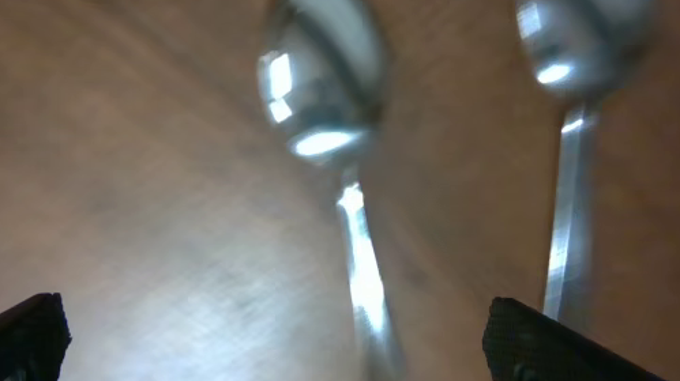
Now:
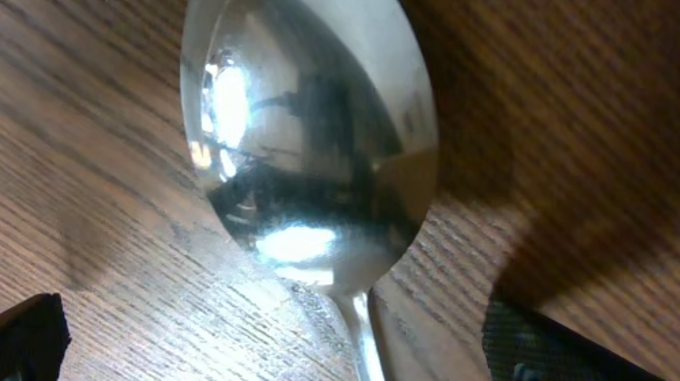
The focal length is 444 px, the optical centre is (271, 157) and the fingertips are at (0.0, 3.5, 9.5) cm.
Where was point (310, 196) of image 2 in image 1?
[324, 119]
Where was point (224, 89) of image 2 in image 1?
[277, 70]
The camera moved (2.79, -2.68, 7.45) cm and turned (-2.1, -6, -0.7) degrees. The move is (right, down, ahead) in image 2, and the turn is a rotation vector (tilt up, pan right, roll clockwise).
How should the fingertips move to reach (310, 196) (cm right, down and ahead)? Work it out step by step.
In image 1: (324, 119)
Lens distortion: small
Without the rotation = (324, 119) rotated by (2.1, 6, 0.7) degrees = (373, 103)
Parallax in y = 103 - 196 = -93 px
Pixels from centre = 103 - 157 = -54 px
Depth = (focal length * move down - pixels from centre * move ahead) / parallax = (444 * (-2.68) - (-54) * 7.45) / (-93) = (-1189.92 - (-402.3)) / (-93) = -787.62 / (-93) = 8.5 cm
Right of the camera = (x - centre x) * depth / focal length = (310 - 271) * 8.5 / 444 = 0.7 cm
Down from the camera = (y - centre y) * depth / focal length = (196 - 157) * 8.5 / 444 = 0.7 cm
Offset = (right, down, depth) - fingertips = (0.7, 0.7, 8.5) - (0.0, 3.5, 9.5) = (0.7, -2.8, -1.0) cm
Between the fingers? no
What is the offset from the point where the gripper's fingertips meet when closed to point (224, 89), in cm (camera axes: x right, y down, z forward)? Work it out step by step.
In image 1: (277, 70)
Lens distortion: small
Without the rotation = (277, 70) rotated by (2.1, 6, 0.7) degrees = (325, 53)
Parallax in x = 325 - 224 = 101 px
Pixels from centre = 325 - 271 = 54 px
Depth = (focal length * move right - pixels from centre * move ahead) / parallax = (444 * 2.79 - 54 * 7.45) / 101 = (1238.76 - 402.3) / 101 = 836.46 / 101 = 8.3 cm
Right of the camera = (x - centre x) * depth / focal length = (224 - 271) * 8.3 / 444 = -0.9 cm
Down from the camera = (y - centre y) * depth / focal length = (89 - 157) * 8.3 / 444 = -1.3 cm
Offset = (right, down, depth) - fingertips = (-0.9, -1.3, 8.3) - (0.0, 3.5, 9.5) = (-0.9, -4.8, -1.2) cm
Between the fingers? no
